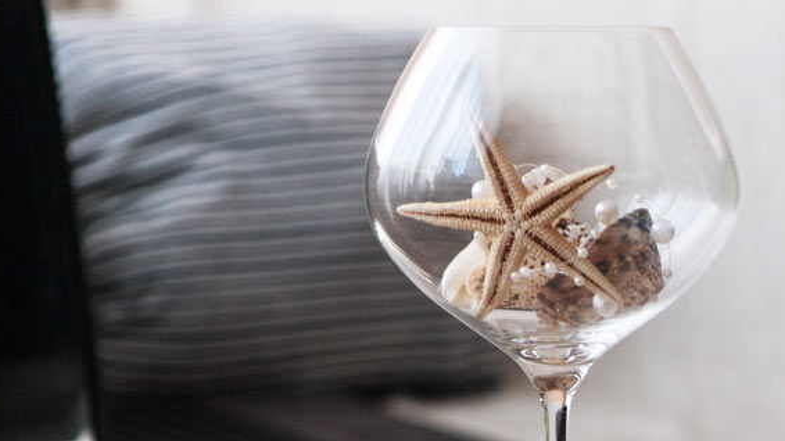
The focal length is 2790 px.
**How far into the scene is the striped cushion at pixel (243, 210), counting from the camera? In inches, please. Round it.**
56in

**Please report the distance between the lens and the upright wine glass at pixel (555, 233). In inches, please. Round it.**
31in

